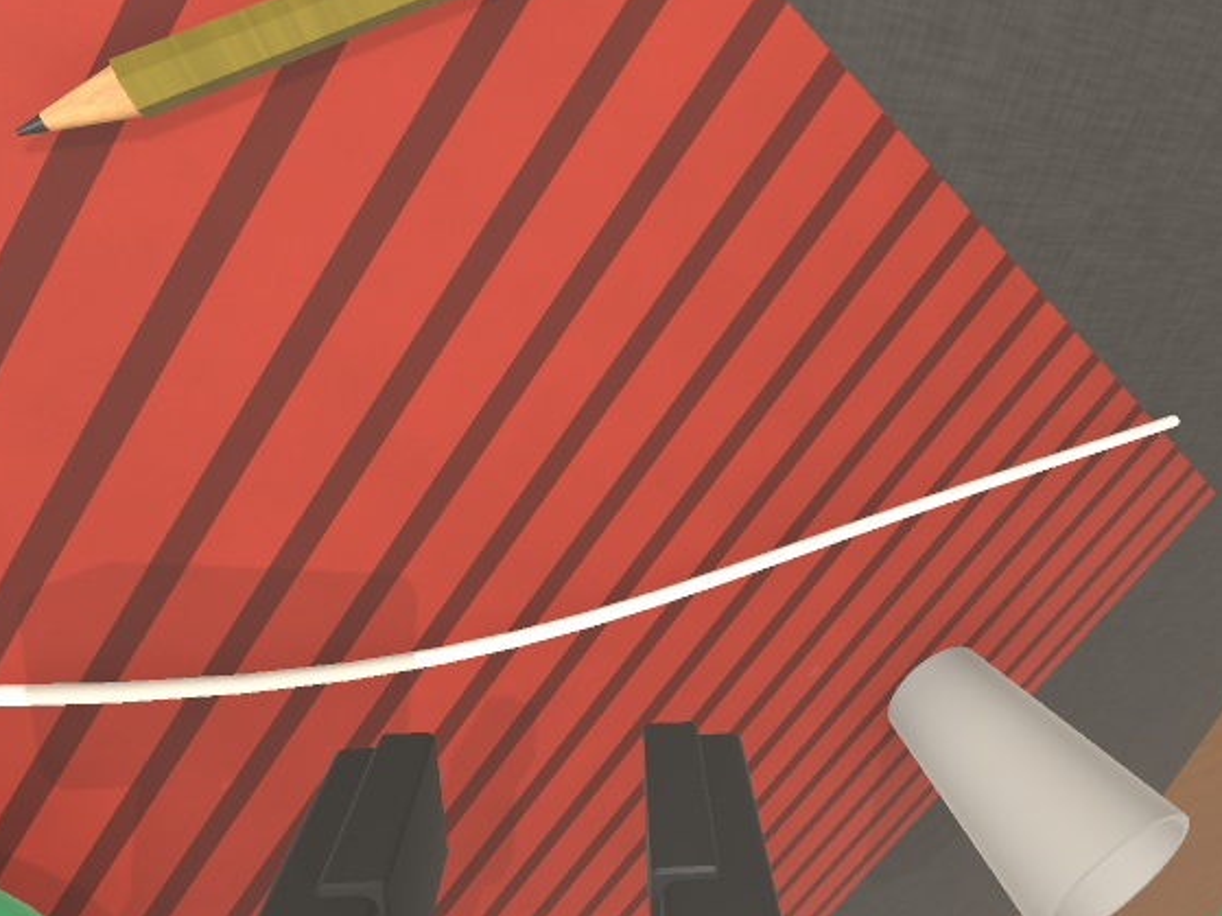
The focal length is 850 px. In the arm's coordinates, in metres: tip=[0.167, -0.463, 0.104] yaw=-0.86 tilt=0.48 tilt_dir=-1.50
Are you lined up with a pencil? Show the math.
Pencil: at (291, 27)
Going straight down, the gripper lands at: (406, 459)
Error right in the image ~ -0.006 m
Error up in the image ~ 0.096 m
Image right, in the arm's axes = (cos(yaw), sin(yaw)) = (cos(-0.86), sin(-0.86)) = (0.652, -0.758)
Image up, in the arm's axes = (-sin(yaw), cos(yaw)) = (0.758, 0.652)
Move = error right * image right + error up * image up = -0.006 * (0.652, -0.758) + 0.096 * (0.758, 0.652) = (0.069, 0.067) m
Target = tip + move = (0.167, -0.463) + (0.069, 0.067) = (0.236, -0.396) m
Length of the move = sqrt(0.069**2 + 0.067**2) = 0.096 m
Lined up (within 0.02 m)? 0.096 >= 0.02, so no
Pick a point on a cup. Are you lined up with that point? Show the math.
Cup: at (1035, 794)
Going straight down, the gripper lands at: (406, 459)
Error right in the image ~ 0.188 m
Error up in the image ~ -0.159 m
Image right, in the arm's axes = (cos(yaw), sin(yaw)) = (cos(-0.86), sin(-0.86)) = (0.652, -0.758)
Image up, in the arm's axes = (-sin(yaw), cos(yaw)) = (0.758, 0.652)
Move = error right * image right + error up * image up = 0.188 * (0.652, -0.758) + (-0.159) * (0.758, 0.652) = (0.002, -0.246) m
Target = tip + move = (0.167, -0.463) + (0.002, -0.246) = (0.169, -0.709) m
Length of the move = sqrt(0.002**2 + (-0.246)**2) = 0.246 m
Lined up (within 0.02 m)? 0.246 >= 0.02, so no
